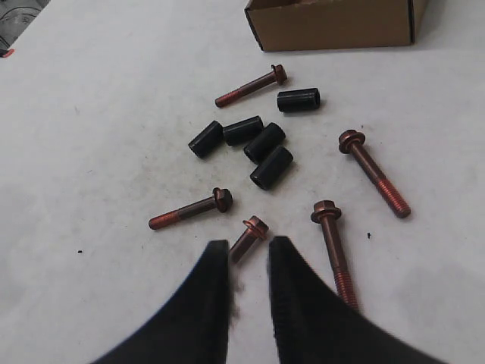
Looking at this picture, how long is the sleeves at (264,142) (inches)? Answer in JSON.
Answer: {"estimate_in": 1.4}
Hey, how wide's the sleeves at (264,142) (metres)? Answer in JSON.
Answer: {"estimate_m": 0.016}
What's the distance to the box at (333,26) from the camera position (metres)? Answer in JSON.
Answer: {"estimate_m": 0.322}
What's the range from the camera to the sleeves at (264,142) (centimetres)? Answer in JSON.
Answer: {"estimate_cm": 29.2}
